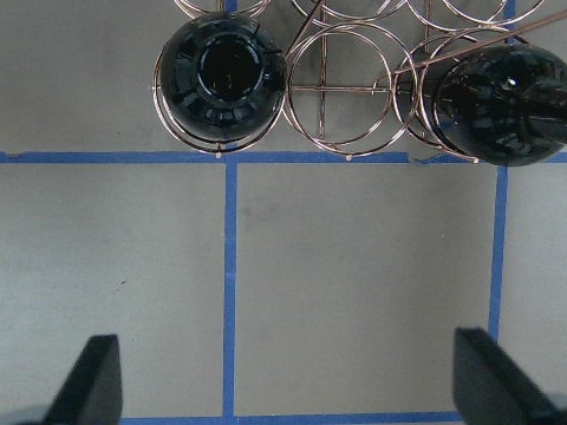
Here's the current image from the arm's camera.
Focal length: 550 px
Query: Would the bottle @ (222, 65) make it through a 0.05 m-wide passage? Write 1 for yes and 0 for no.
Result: 0
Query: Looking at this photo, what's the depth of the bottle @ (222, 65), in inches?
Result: 11.3 in
